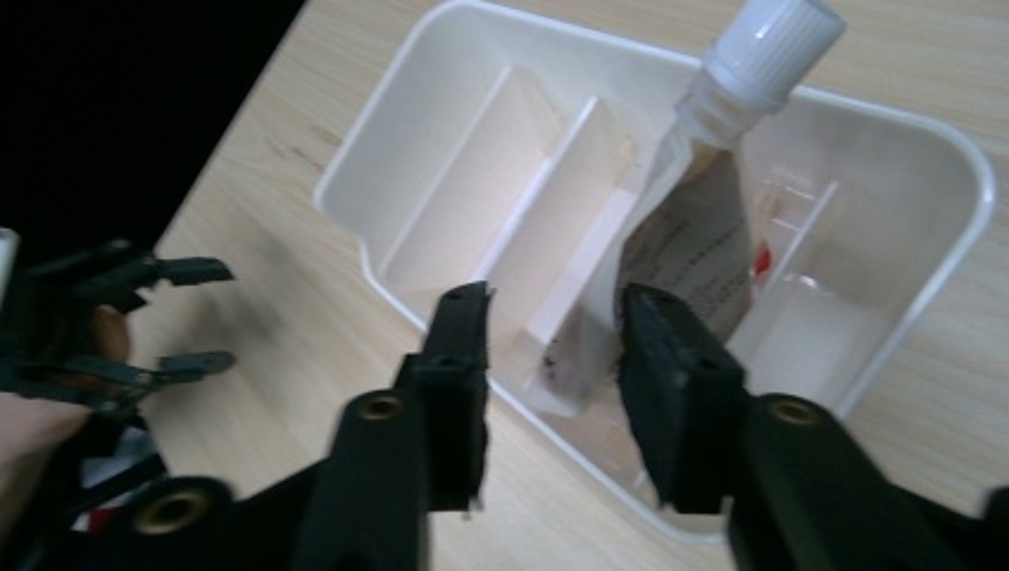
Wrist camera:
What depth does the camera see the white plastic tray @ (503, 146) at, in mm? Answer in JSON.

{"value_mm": 281}

